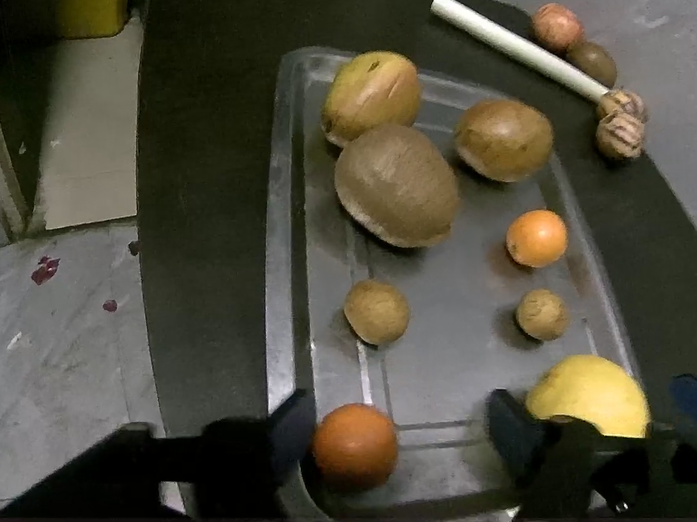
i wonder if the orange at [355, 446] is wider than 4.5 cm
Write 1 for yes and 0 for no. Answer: 0
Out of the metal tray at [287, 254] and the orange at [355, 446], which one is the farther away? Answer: metal tray
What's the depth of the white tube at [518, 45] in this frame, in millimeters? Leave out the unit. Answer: 403
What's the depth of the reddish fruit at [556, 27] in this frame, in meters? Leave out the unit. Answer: 0.446
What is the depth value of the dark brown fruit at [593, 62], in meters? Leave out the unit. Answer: 0.427
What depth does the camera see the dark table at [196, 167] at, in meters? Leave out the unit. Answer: 0.220
